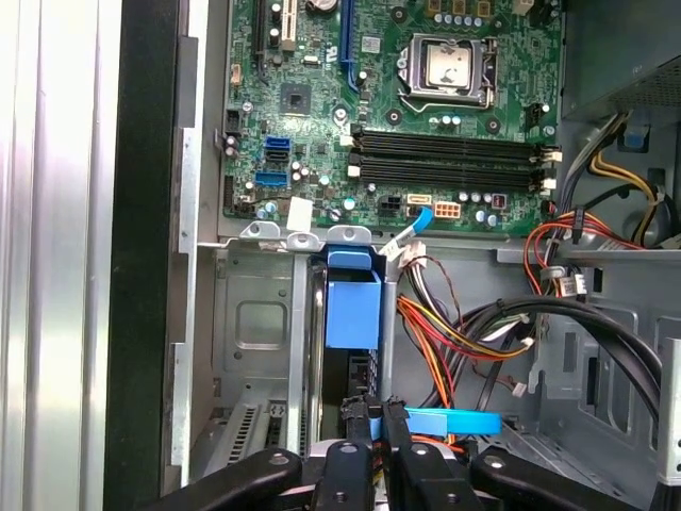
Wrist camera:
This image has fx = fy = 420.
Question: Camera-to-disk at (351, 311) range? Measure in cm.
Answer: 16.6

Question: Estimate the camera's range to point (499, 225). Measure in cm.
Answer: 31.5

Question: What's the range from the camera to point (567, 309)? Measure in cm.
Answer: 24.7

